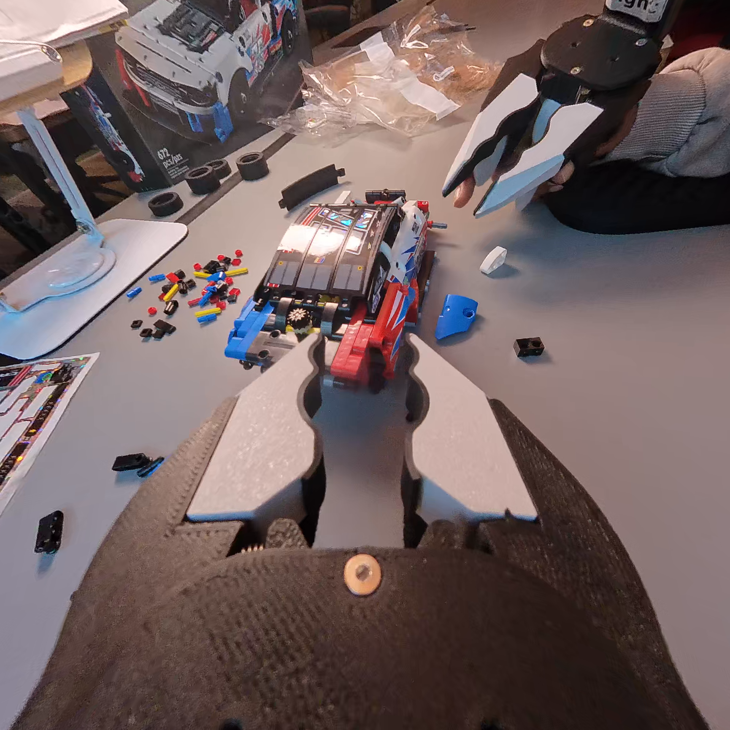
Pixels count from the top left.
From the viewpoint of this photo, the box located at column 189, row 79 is 17.6 inches away.
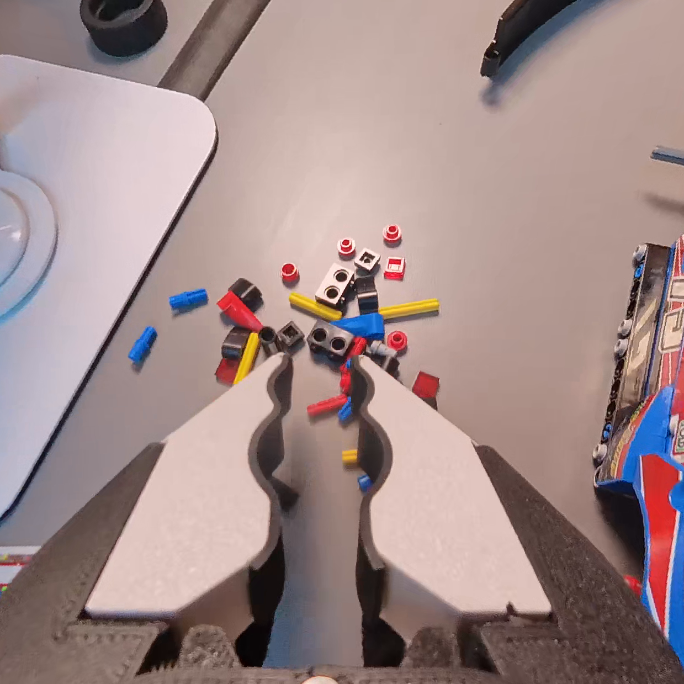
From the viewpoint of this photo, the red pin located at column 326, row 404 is 6.5 inches away.
